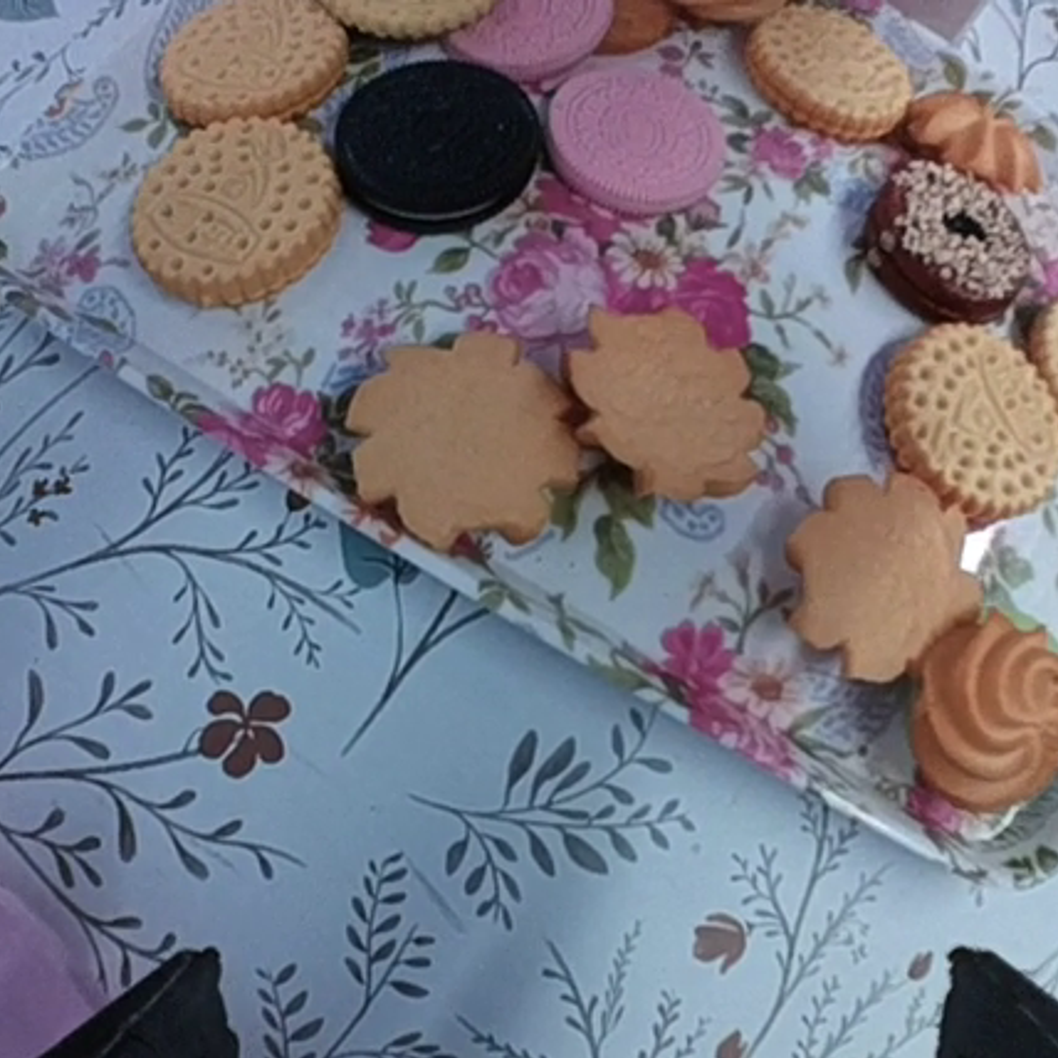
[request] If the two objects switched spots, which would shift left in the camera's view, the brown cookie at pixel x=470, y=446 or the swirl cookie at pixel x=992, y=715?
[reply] The swirl cookie.
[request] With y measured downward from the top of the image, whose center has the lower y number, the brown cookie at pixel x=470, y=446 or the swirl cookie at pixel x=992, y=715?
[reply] The brown cookie.
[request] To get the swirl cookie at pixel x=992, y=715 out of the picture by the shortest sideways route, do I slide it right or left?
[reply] Right.
